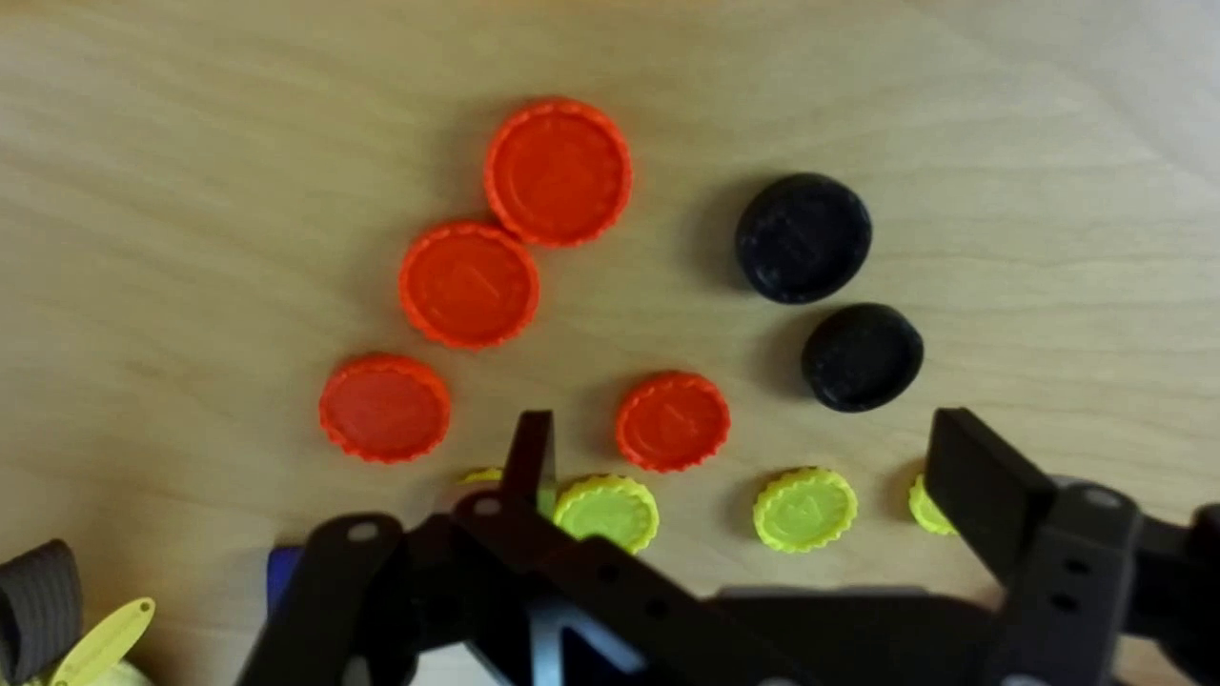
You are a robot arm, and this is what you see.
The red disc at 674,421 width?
3.2 centimeters
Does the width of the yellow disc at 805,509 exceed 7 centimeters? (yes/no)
no
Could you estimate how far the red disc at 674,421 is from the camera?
19.3 centimeters
